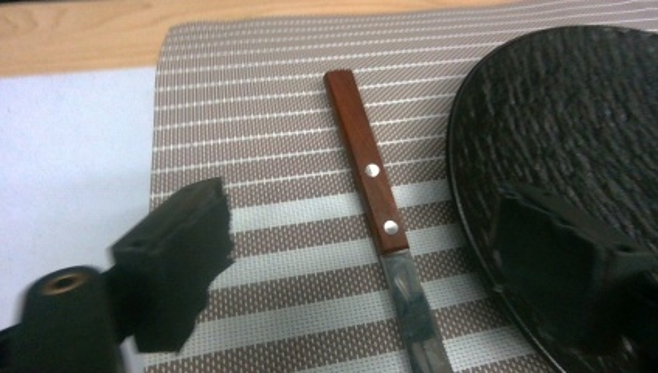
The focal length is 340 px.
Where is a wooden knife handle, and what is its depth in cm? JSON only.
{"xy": [373, 185], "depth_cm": 14.7}
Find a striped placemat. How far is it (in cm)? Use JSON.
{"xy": [298, 314], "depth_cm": 13.1}
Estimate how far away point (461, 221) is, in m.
0.128
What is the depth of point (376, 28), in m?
0.225
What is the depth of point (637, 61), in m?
0.184
